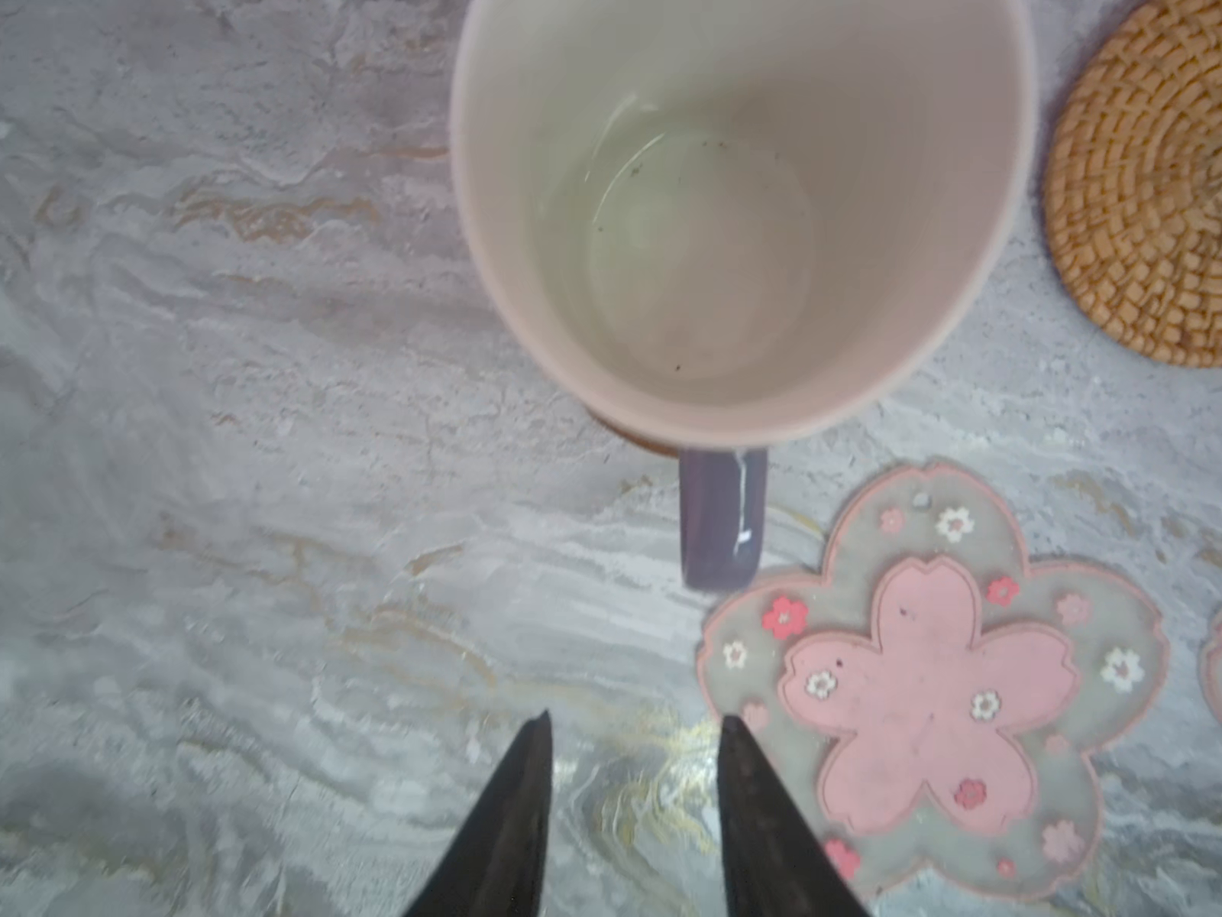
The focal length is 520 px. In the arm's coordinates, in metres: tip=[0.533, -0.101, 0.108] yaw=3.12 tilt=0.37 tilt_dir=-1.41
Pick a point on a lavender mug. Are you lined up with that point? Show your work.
Lavender mug: pixel (739, 224)
Where the gripper would land: (647, 573)
Error right in the picture ≈ 0.029 m
Error up in the picture ≈ 0.109 m
Picture right, in the arm's axes = (cos(yaw), sin(yaw)) = (cos(3.12), sin(3.12)) = (-1.000, 0.022)
Picture up, in the arm's axes = (-sin(yaw), cos(yaw)) = (-0.022, -1.000)
Move = error right * picture right + error up * picture up = 0.029 * (-1.000, 0.022) + 0.109 * (-0.022, -1.000) = (-0.031, -0.108) m
Target = tip + move = (0.533, -0.101) + (-0.031, -0.108) = (0.502, -0.209) m
Distance to move = sqrt((-0.031)^2 + (-0.108)^2) = 0.112 m
Lined up (within 0.02 m)? 0.112 >= 0.02, so no
